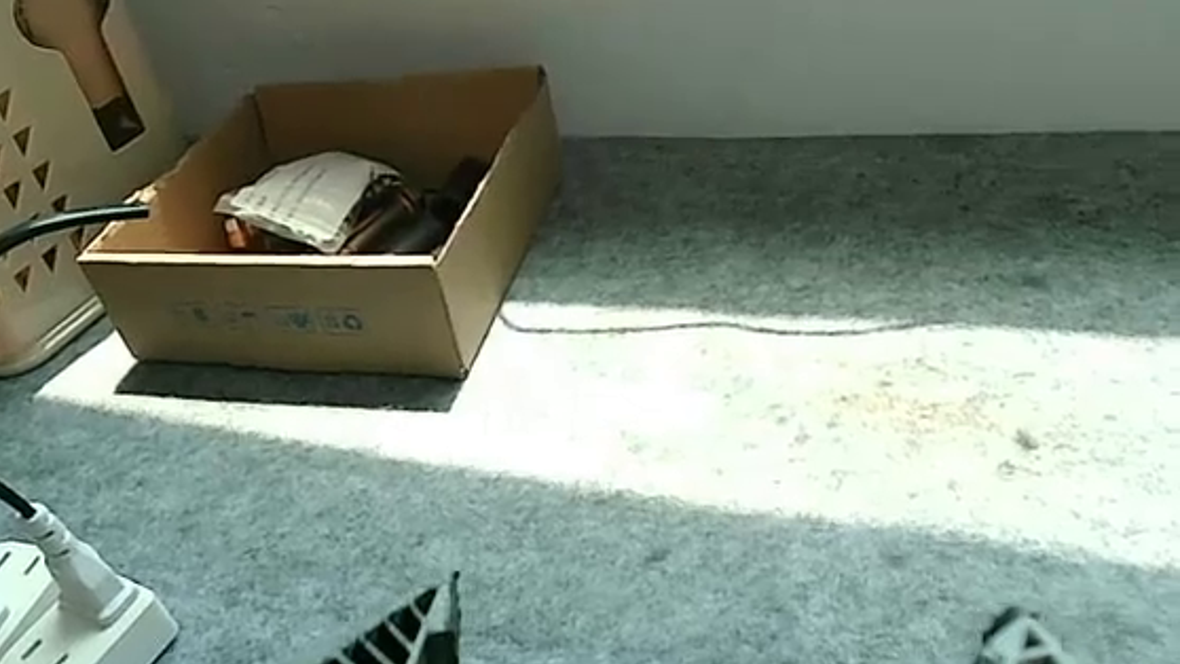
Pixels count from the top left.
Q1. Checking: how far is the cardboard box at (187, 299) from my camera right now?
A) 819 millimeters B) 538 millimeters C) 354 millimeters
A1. C

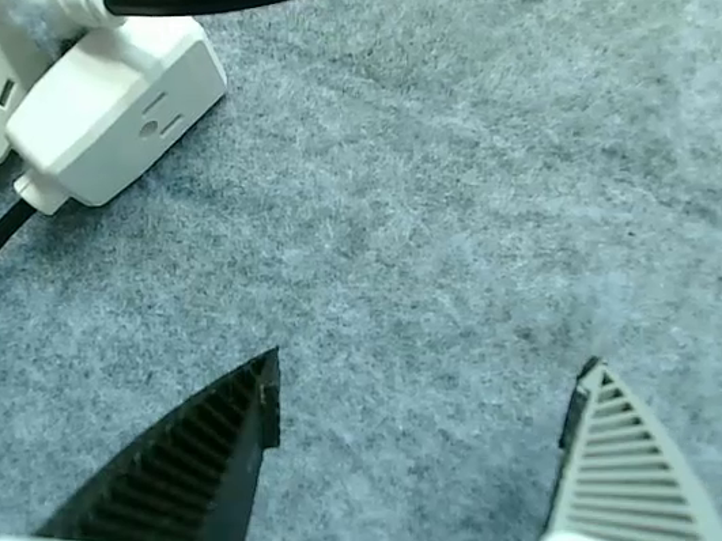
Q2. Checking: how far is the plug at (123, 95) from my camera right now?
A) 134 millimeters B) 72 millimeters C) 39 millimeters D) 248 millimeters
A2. A

